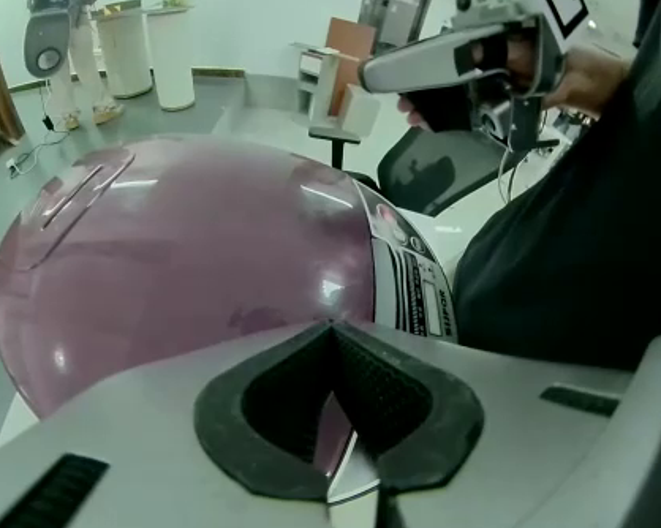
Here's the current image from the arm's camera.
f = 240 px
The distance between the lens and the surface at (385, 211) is 0.19 m.
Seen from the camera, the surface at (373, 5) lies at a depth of 2.61 m.
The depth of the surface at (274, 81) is 1.88 m.
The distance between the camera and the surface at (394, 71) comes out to 0.12 m.
